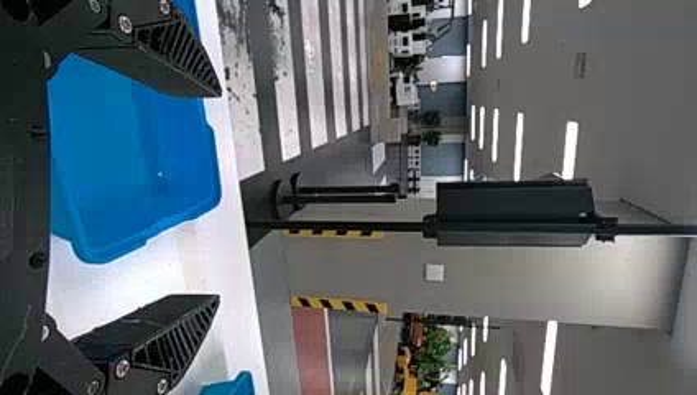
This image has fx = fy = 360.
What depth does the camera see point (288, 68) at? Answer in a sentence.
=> From where the picture was taken, point (288, 68) is about 288.5 cm away.
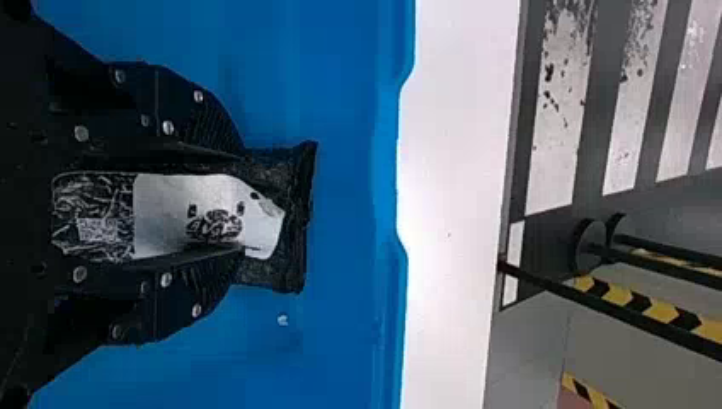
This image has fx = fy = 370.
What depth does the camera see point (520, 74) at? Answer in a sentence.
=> From where the picture was taken, point (520, 74) is about 147.0 cm away.
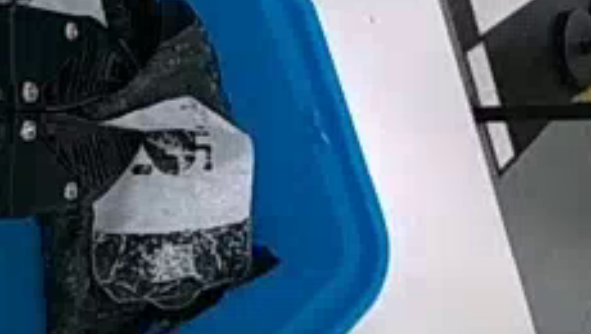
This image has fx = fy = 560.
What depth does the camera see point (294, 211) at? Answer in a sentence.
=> From where the picture was taken, point (294, 211) is about 22.2 cm away.
